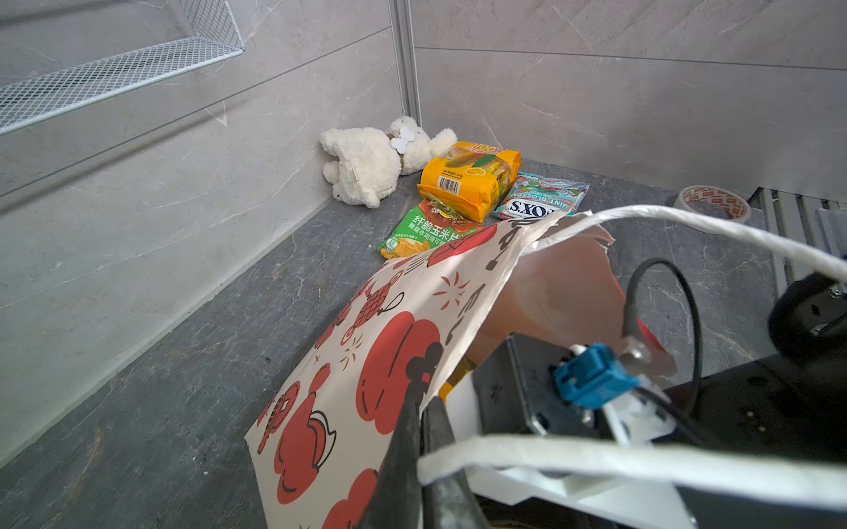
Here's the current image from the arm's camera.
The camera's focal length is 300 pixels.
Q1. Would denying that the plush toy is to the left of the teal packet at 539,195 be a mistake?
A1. yes

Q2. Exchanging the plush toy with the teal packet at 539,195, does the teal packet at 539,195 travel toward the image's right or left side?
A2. left

